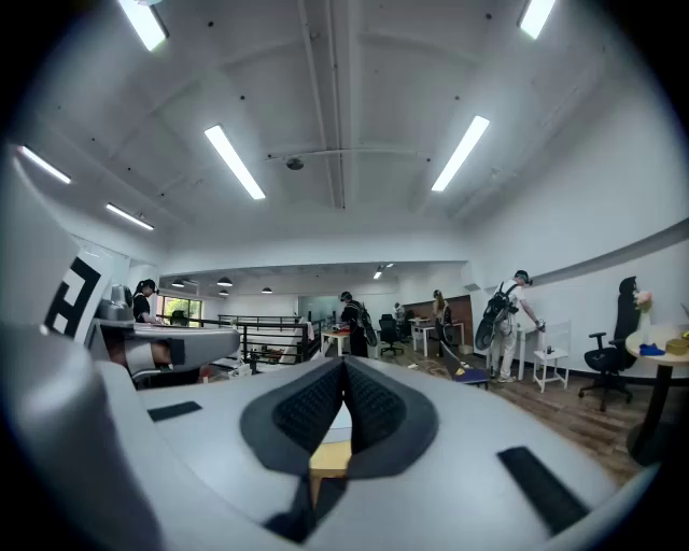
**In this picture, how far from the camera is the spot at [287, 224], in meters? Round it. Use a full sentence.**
The camera is separated from the spot at [287, 224] by 3.31 meters.

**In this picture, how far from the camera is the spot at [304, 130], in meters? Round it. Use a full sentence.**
The camera is separated from the spot at [304, 130] by 1.80 meters.

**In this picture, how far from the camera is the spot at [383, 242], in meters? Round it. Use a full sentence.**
The camera is separated from the spot at [383, 242] by 3.20 meters.

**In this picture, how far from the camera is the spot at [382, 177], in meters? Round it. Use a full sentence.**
The camera is separated from the spot at [382, 177] by 2.64 meters.

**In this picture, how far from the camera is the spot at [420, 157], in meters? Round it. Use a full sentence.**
The camera is separated from the spot at [420, 157] by 2.13 meters.

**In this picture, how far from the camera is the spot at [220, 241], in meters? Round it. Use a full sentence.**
The camera is separated from the spot at [220, 241] by 3.23 meters.

